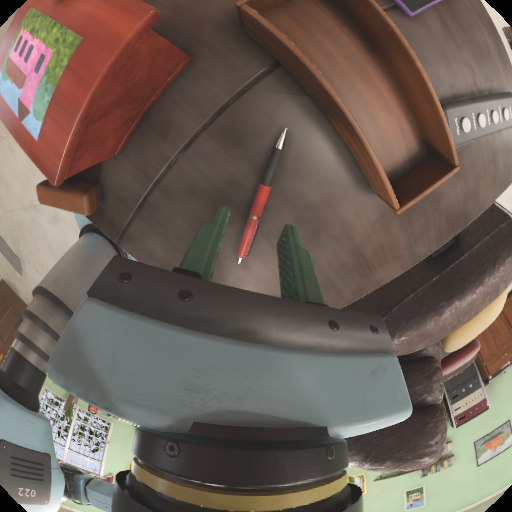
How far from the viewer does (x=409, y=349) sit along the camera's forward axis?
37.9 centimetres

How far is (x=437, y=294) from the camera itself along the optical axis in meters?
0.33

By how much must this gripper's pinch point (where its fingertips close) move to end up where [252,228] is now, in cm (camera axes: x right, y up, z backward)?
(-0.2, 0.4, -3.8)

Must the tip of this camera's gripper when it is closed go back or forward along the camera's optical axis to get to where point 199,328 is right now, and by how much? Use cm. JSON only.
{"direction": "back", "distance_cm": 10.0}

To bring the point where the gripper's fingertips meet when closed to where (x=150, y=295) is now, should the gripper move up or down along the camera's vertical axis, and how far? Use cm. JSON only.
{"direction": "down", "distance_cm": 3.3}

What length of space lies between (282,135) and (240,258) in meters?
0.13

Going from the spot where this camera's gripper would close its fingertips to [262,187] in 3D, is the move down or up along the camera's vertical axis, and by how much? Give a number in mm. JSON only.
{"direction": "up", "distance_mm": 35}

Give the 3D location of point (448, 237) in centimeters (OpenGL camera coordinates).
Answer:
(25.9, 2.5, -19.2)

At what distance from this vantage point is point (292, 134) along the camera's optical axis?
0.14 m

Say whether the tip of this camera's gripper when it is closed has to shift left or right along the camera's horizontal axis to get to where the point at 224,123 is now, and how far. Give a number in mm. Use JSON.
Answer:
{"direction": "left", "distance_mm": 24}

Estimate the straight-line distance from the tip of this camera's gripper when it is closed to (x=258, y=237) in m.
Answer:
0.06

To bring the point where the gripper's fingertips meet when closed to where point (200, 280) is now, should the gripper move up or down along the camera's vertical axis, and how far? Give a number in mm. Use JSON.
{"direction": "down", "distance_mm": 29}

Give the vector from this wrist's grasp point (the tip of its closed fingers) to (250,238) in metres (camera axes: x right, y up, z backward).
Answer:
(-0.004, -0.005, -0.046)

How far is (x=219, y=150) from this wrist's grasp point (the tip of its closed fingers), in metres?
0.07

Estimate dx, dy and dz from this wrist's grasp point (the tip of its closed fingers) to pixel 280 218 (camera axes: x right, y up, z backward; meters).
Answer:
(0.024, 0.014, -0.042)

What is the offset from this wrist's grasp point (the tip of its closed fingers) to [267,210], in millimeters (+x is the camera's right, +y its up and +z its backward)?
(12, 21, -37)

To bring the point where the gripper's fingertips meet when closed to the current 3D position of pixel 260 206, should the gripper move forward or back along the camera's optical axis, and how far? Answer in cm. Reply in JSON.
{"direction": "forward", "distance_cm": 2.5}

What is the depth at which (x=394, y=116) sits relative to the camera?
4.69 inches
